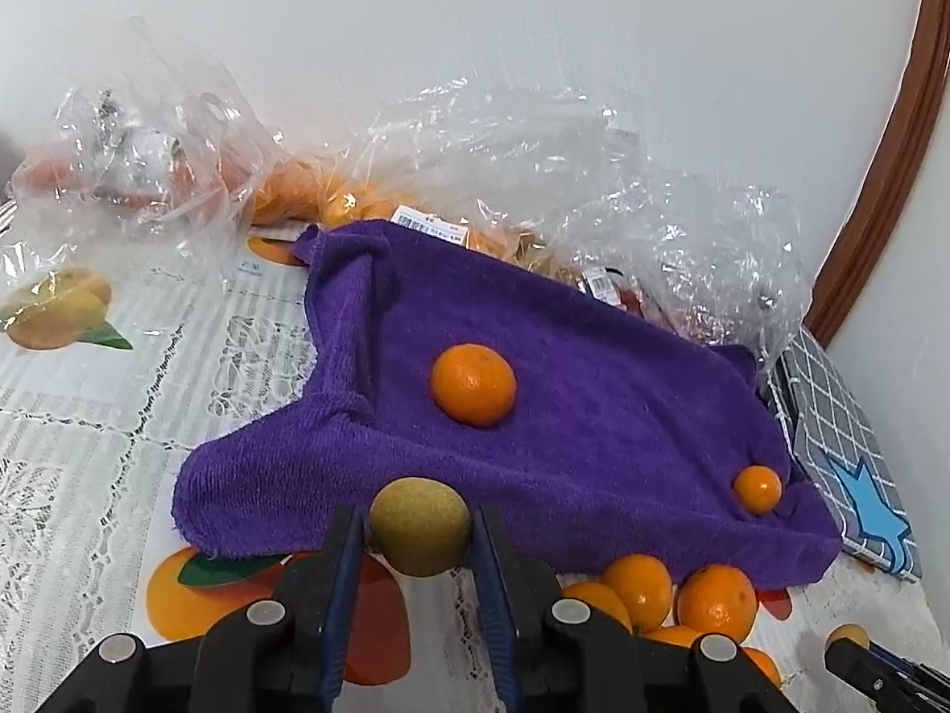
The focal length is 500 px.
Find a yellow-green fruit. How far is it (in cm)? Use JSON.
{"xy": [421, 522], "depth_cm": 11.5}
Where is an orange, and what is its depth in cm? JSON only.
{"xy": [474, 383], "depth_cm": 22.3}
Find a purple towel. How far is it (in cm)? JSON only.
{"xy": [622, 445], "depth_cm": 27.0}
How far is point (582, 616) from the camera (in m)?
0.075
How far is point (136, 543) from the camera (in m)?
0.134
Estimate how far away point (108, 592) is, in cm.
11.8
